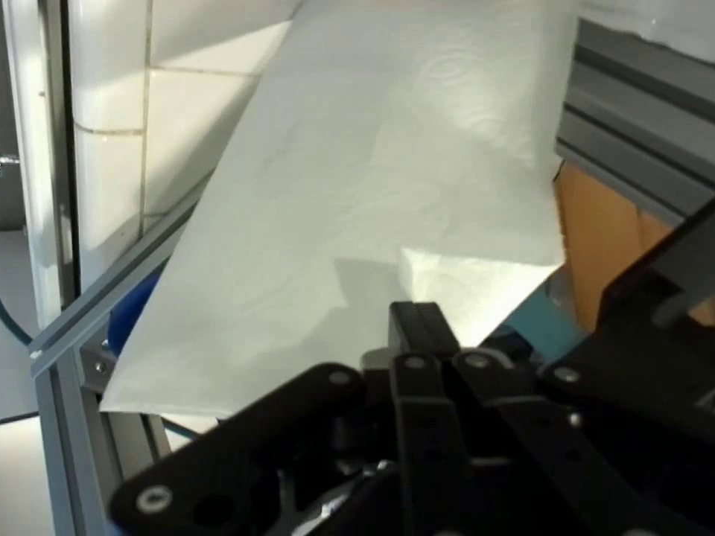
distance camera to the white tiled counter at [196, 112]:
37.7cm.
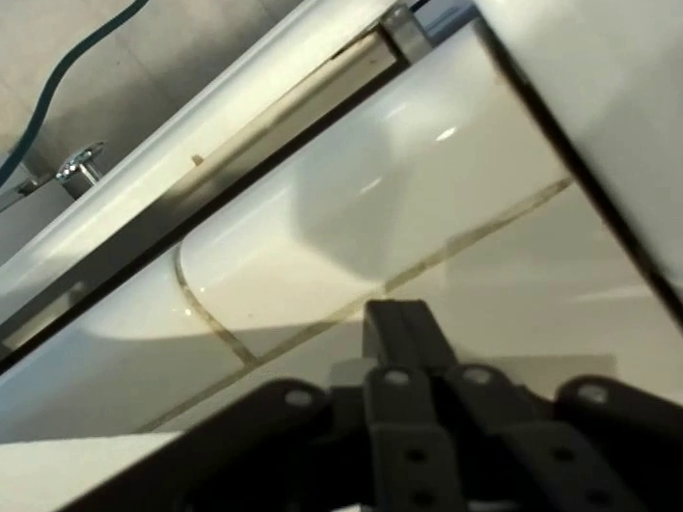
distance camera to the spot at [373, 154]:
18.2cm.
